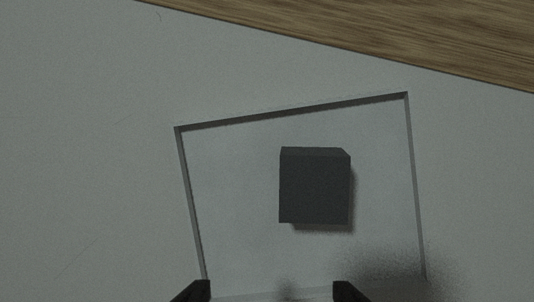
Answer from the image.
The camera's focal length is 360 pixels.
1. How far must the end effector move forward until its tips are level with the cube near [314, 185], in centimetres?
7.2 cm or so.
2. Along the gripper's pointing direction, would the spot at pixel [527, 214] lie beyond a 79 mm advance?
Yep
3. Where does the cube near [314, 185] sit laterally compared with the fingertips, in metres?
My estimate is 0.024 m right.
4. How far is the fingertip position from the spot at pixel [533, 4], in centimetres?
approx 22.8 cm
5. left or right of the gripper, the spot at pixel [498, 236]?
Right, I think.
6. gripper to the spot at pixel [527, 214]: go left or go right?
I'm going with right.
